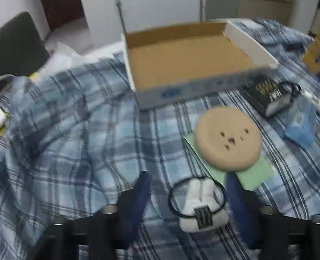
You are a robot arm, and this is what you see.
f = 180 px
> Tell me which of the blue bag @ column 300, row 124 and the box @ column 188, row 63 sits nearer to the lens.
the blue bag
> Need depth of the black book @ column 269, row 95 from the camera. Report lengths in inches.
around 8.0 inches
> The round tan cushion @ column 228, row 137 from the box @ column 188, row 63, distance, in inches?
around 7.0 inches
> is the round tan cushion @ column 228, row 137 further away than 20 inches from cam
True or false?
false
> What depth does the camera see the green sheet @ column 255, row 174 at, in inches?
around 6.9 inches
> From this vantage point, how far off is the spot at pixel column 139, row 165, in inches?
around 7.5 inches
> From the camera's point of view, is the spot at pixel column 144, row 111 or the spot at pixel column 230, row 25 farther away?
the spot at pixel column 230, row 25
